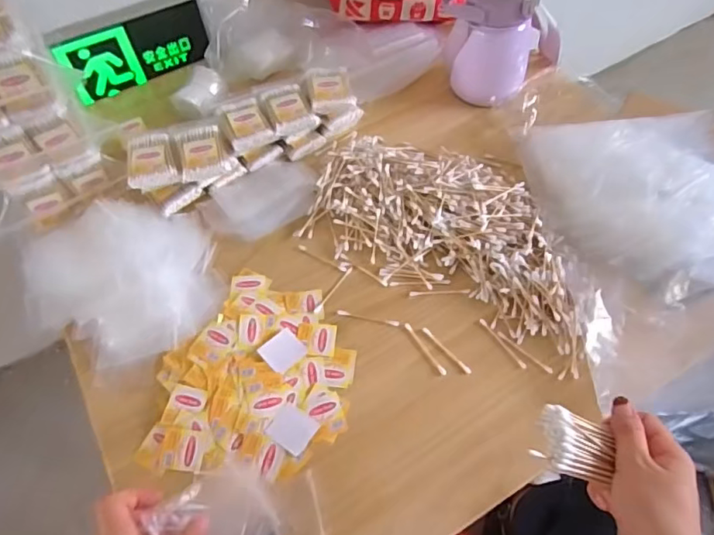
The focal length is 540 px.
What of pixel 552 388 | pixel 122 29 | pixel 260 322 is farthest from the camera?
pixel 122 29

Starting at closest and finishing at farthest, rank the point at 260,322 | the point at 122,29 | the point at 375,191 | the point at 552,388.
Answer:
the point at 552,388
the point at 260,322
the point at 375,191
the point at 122,29

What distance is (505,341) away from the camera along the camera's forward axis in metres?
0.582

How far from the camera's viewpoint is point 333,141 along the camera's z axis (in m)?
0.735

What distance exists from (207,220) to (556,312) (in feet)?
1.417

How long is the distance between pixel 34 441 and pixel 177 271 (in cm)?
83.5

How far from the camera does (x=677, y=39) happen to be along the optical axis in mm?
1626

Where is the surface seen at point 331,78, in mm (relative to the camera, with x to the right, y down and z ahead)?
(-34, -252, 718)

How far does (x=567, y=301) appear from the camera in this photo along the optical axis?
575 mm

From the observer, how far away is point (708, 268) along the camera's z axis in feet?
1.904

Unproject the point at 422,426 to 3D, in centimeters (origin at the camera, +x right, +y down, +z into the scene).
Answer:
(6.6, 16.2, 54.5)

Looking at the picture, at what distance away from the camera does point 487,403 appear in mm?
548

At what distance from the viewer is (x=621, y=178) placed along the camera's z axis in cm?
63.7

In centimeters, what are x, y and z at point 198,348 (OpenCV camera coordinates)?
(-17.2, 8.8, 59.6)

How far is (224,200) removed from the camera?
700 millimetres

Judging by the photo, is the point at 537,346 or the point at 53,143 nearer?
the point at 537,346

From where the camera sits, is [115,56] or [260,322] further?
[115,56]

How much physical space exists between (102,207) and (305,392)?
34.0cm

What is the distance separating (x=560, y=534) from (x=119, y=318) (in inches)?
20.20

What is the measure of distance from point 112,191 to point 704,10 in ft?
6.220

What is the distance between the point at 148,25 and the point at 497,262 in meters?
0.612

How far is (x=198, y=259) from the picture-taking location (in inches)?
26.21

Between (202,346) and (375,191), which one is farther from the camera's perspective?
(375,191)
